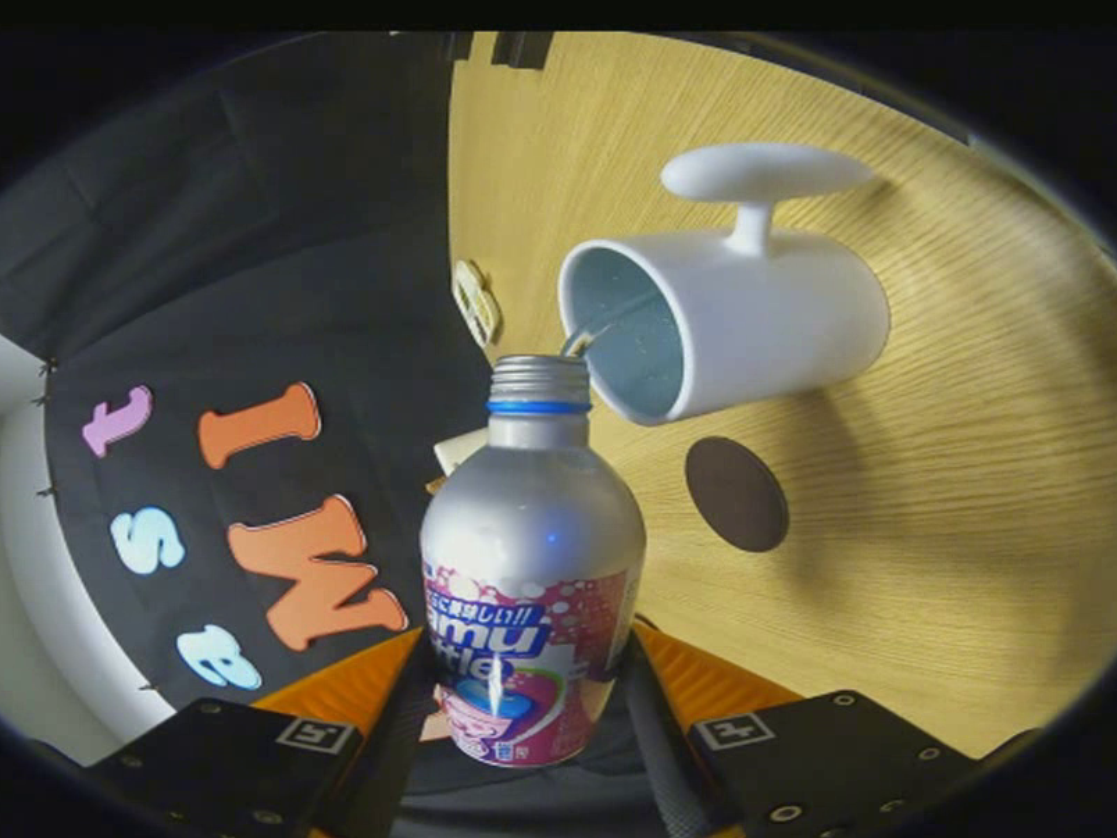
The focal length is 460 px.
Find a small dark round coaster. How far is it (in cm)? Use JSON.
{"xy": [732, 487], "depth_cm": 23.8}
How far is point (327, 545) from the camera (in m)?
0.766
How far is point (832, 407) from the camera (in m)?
0.143
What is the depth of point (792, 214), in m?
0.113
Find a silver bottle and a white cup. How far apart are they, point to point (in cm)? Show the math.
Silver bottle: at (535, 517), depth ≈ 10.1 cm
White cup: at (752, 313), depth ≈ 9.2 cm
Offset across the image ≈ 7.6 cm
Depth offset = 10.1 − 9.2 = 0.9 cm
Distance = √(offset across the image² + depth offset²) = √(7.6² + 0.9²) = 7.7 cm
